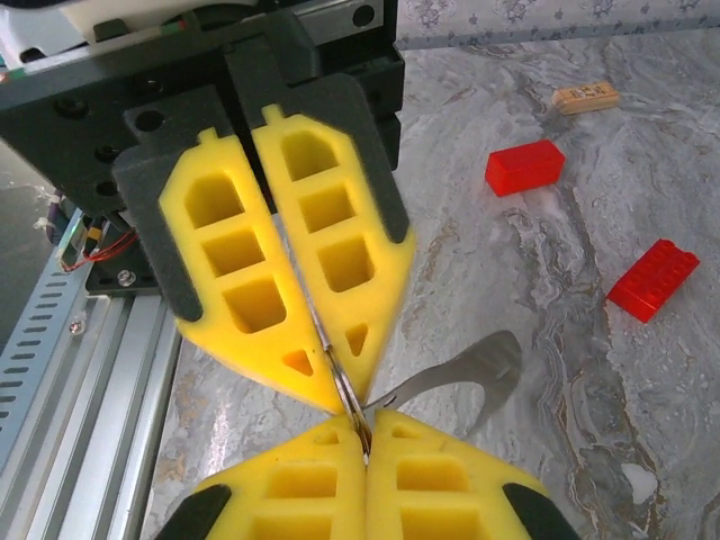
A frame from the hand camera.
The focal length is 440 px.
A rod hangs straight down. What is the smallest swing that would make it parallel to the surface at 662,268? About 87°
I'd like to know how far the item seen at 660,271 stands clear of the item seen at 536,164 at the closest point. About 0.100 m
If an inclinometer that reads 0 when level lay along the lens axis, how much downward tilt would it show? About 53°
